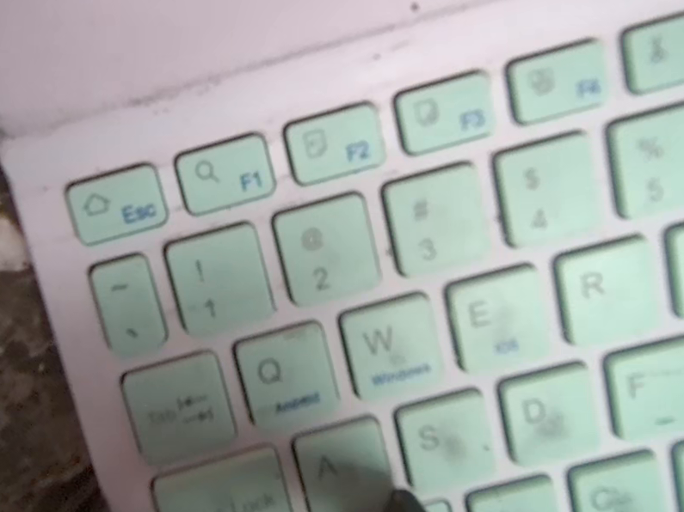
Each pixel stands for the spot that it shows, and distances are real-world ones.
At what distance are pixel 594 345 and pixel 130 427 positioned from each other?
70 mm

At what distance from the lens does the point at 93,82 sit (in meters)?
0.075

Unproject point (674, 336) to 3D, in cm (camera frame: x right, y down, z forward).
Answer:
(4.8, 1.1, 9.8)

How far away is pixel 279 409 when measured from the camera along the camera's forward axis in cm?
8.9

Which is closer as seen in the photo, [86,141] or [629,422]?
[86,141]

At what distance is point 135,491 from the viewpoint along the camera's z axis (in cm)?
8.6

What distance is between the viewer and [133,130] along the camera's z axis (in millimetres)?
77

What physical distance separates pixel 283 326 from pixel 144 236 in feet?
0.079

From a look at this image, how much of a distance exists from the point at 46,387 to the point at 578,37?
9.3cm

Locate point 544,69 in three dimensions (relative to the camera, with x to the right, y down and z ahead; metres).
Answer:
(0.028, -0.025, 0.087)

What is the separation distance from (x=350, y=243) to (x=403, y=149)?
1.5 centimetres

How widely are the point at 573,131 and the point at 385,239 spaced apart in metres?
0.031

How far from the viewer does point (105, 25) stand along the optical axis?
7.4 cm

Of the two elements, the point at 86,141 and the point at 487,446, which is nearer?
the point at 86,141

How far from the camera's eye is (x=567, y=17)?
0.086 meters

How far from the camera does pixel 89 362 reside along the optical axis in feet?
0.266

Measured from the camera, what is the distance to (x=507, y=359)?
0.094m

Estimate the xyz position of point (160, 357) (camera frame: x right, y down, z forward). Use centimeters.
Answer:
(-2.7, 1.4, 8.4)

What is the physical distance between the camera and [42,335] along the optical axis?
8.5 cm

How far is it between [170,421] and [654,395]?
7.3 centimetres
